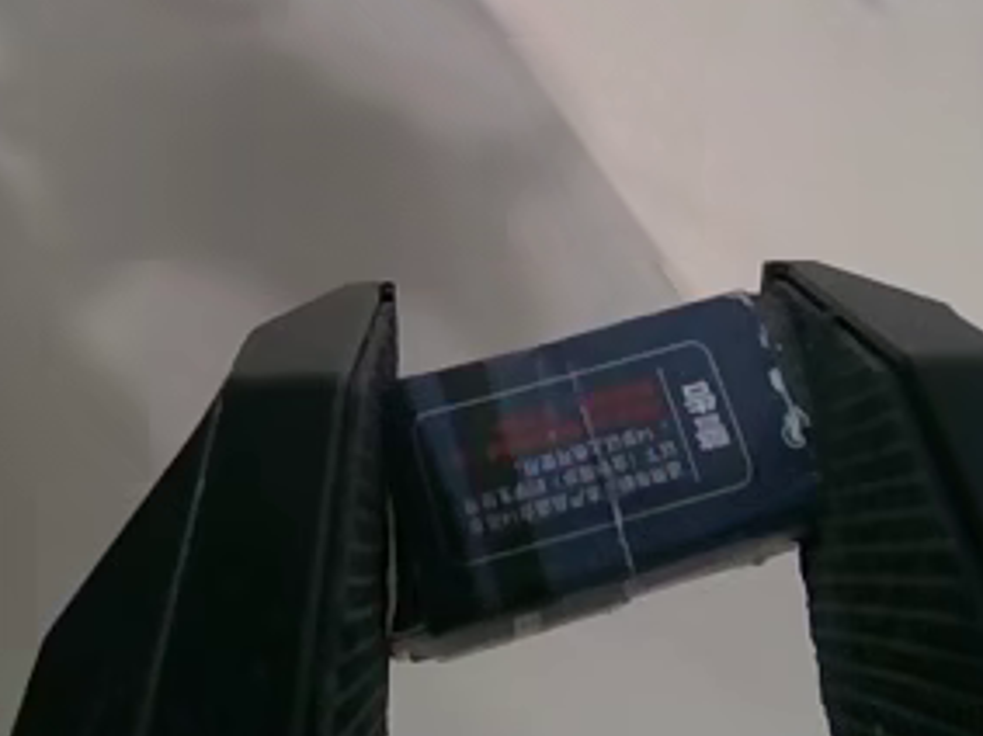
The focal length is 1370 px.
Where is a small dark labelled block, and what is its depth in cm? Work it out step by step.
Pixel: (595, 453)
Opposite edges: (553, 346), (619, 601)
Apparent size = √((619 - 553)² + (601 - 346)²) = 263 px
Actual size ≈ 1.7 cm
Depth = focal length × actual size / apparent size = 1370 × 1.7 / 263 = 8.9 cm
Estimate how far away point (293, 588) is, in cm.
6.4
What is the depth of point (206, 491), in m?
0.070
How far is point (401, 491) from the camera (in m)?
0.088
